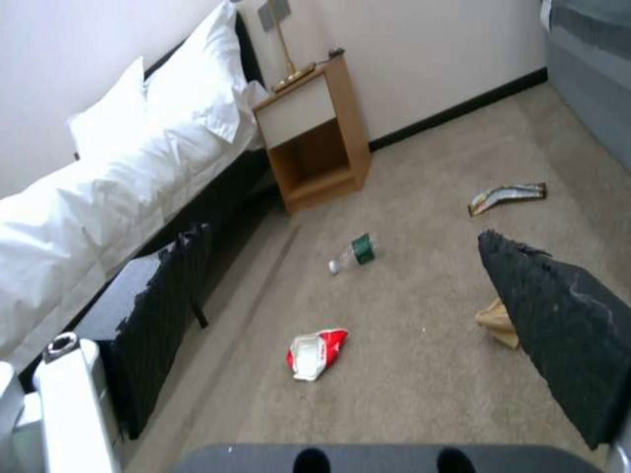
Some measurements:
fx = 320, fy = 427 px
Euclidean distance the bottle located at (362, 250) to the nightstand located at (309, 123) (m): 0.628
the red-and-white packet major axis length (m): 0.141
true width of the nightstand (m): 0.491
